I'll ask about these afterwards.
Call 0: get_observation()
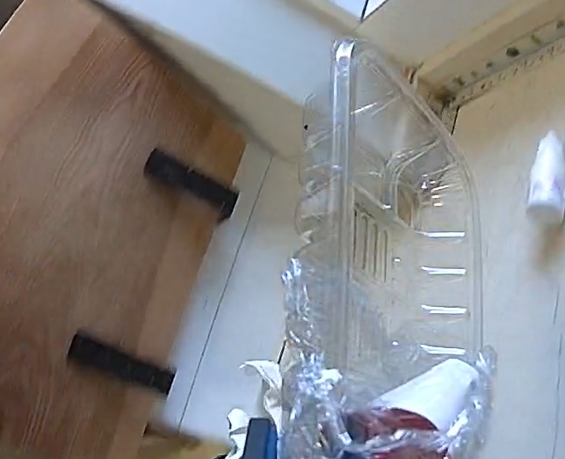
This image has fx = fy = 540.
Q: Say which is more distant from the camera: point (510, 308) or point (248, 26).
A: point (248, 26)
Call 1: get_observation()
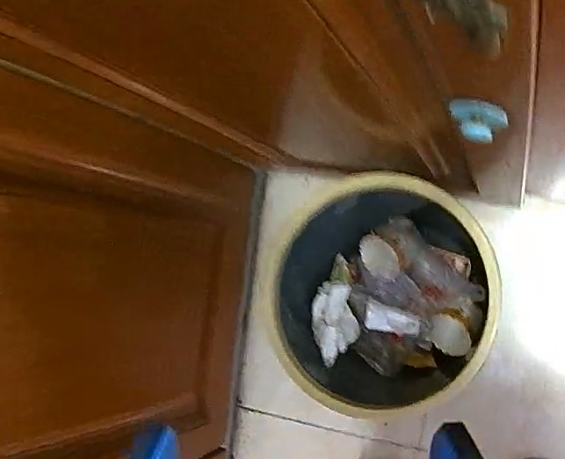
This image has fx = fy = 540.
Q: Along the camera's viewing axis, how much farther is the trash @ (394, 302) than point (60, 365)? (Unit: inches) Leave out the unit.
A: 6.4
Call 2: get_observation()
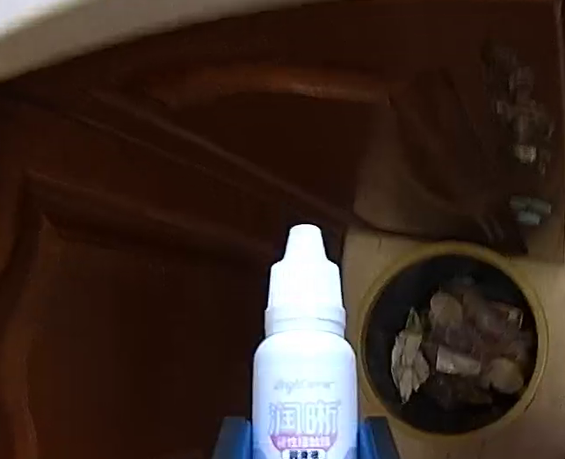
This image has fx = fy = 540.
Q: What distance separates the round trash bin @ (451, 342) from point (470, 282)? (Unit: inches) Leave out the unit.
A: 3.5
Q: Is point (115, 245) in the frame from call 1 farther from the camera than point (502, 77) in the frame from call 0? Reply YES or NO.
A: YES
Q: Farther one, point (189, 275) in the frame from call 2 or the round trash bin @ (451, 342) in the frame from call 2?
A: round trash bin @ (451, 342) in the frame from call 2
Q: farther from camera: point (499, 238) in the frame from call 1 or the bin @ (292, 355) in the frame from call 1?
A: point (499, 238) in the frame from call 1
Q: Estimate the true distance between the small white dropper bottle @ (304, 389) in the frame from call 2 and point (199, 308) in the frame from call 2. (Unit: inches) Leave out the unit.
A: 19.3
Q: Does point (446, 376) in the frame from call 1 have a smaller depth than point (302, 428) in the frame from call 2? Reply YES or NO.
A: NO
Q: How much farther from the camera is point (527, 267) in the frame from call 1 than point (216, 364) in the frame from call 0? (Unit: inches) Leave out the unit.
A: 8.7
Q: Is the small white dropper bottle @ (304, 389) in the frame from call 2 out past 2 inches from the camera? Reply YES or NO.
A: YES
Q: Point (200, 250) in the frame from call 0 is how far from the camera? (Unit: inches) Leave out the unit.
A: 16.9
